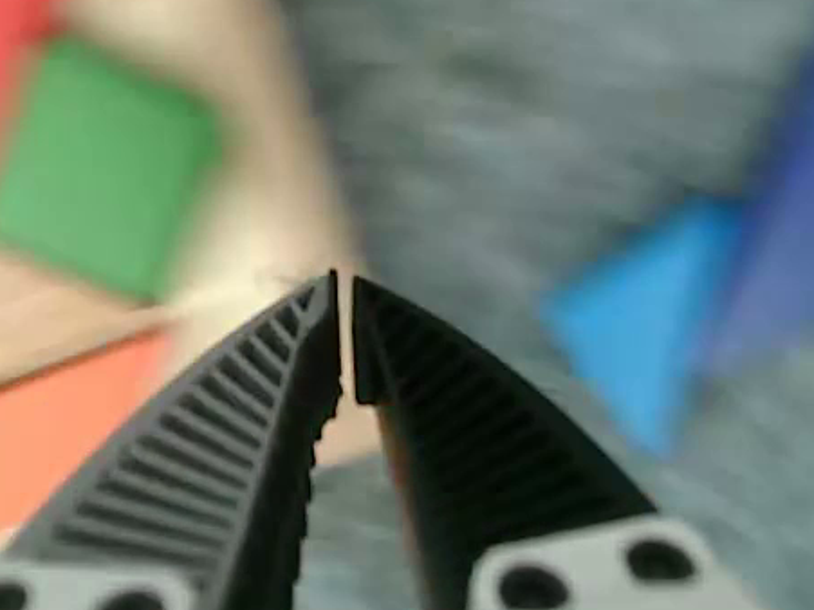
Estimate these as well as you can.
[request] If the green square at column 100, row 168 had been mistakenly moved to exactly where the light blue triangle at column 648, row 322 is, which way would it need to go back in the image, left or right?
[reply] Left.
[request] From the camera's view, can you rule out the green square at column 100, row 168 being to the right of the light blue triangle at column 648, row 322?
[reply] Yes.
